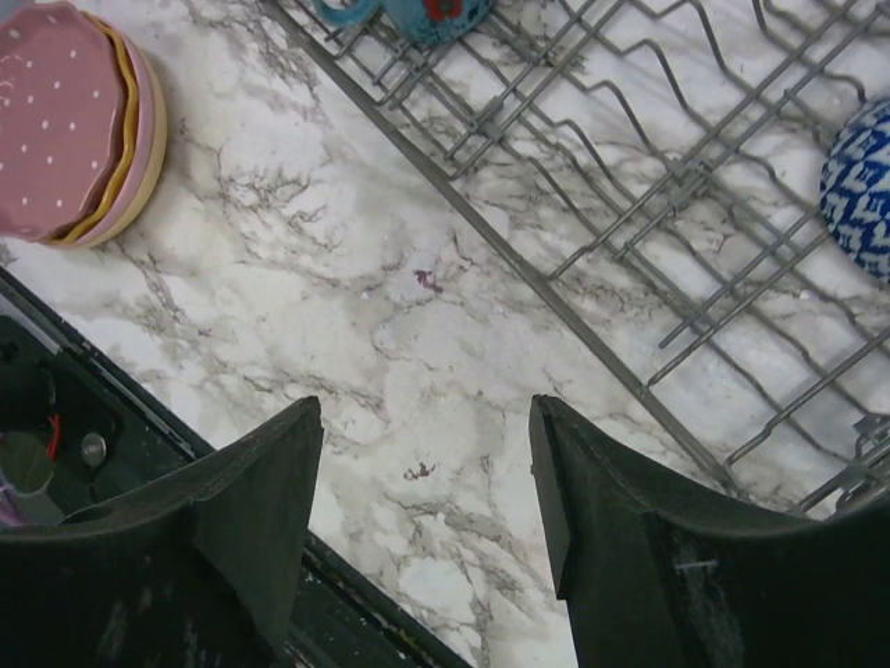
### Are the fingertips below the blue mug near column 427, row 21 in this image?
Yes.

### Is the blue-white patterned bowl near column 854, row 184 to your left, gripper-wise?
No.

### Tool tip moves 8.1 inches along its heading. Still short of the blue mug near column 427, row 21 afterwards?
Yes.

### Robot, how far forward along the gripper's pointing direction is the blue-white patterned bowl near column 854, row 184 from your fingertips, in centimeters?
Close to 14.5 centimeters.

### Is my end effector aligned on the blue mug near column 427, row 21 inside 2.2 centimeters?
Yes.

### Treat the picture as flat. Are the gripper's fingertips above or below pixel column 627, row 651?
In the picture, the gripper's fingertips are above pixel column 627, row 651.

